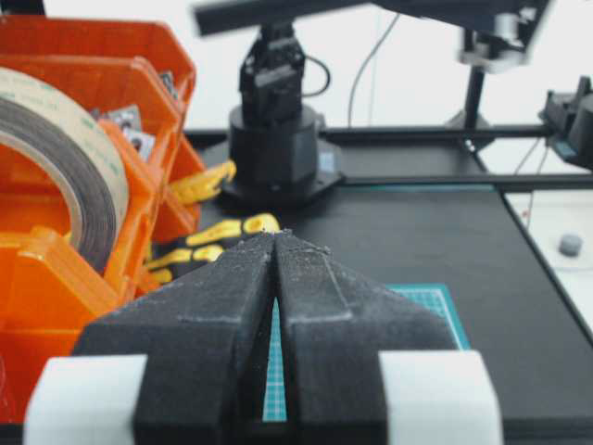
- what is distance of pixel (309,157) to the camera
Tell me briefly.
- Somewhere near 77.8 cm.
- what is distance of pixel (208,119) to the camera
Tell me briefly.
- Somewhere near 150.7 cm.
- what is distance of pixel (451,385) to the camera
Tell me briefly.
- Somewhere near 6.7 cm.
